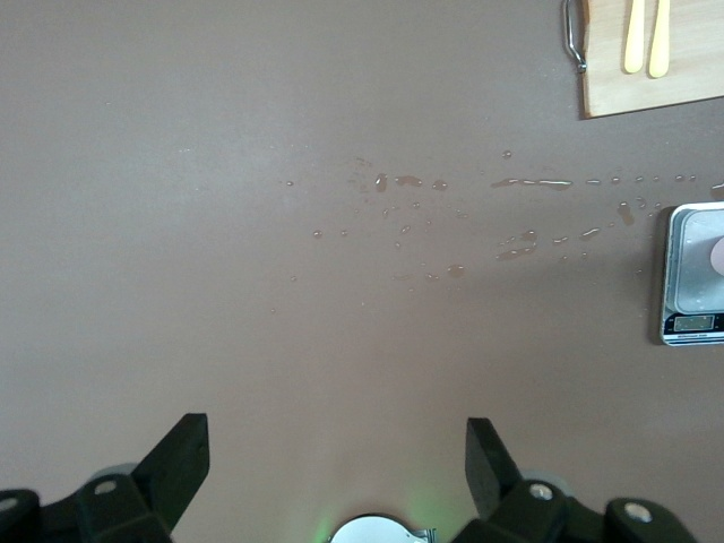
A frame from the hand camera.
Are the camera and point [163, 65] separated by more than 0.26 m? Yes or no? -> yes
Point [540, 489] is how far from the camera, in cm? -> Estimated at 10.6 cm.
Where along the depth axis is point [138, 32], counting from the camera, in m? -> Around 0.569 m.
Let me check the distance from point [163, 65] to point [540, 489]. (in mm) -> It comes to 655 mm.
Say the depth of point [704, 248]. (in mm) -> About 580 mm.
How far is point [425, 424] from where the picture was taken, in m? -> Depth: 0.689 m.
